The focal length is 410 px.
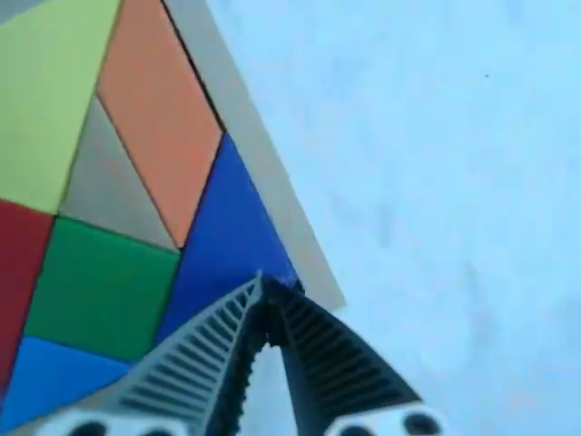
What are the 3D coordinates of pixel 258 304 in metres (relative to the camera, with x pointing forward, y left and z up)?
(0.113, 0.009, -0.024)

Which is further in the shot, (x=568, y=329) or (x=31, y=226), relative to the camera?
(x=568, y=329)

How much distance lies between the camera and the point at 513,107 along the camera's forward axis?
0.126 metres

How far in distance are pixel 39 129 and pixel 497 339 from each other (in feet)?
0.500

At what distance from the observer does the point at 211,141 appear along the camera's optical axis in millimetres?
112

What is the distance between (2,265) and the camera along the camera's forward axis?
11.3 cm

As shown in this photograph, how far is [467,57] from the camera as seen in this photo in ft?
0.404

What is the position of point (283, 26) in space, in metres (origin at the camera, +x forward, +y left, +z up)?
(0.118, 0.002, 0.055)

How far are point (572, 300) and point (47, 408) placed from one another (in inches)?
6.72

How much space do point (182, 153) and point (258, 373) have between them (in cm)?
7.3

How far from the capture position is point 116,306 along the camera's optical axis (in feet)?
0.394

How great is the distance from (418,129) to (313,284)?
0.186 ft

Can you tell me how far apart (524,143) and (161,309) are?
0.122 meters

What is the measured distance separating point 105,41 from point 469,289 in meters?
0.130

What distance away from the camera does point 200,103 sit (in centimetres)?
11.1

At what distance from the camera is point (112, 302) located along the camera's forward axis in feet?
0.393

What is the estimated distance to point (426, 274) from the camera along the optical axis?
132 millimetres

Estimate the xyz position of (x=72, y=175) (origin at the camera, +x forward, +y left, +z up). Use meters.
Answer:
(0.112, 0.059, 0.012)

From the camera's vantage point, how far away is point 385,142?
0.125 meters
